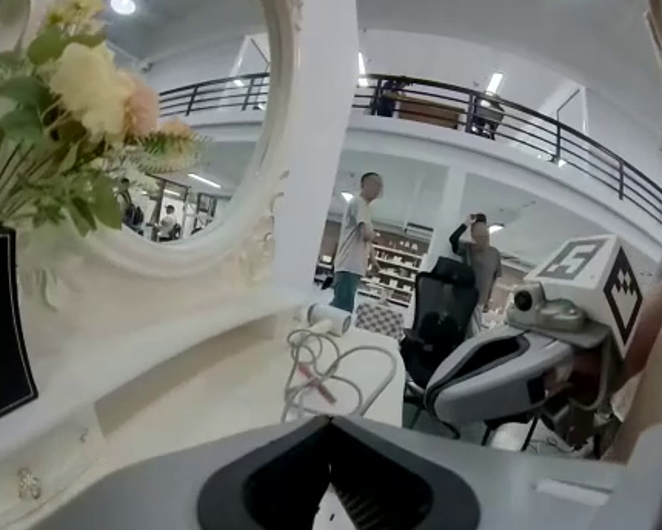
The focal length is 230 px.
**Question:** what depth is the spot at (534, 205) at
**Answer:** About 279 centimeters.

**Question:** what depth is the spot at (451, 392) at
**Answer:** About 12 centimeters.

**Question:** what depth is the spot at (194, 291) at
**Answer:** About 39 centimeters.

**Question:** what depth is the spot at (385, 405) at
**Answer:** About 34 centimeters.

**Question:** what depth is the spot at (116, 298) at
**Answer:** About 24 centimeters.

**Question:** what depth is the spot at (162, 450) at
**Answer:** About 16 centimeters.

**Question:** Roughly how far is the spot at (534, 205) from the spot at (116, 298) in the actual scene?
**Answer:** I'd say 426 centimeters.

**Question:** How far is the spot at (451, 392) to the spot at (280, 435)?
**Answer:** Close to 11 centimeters.

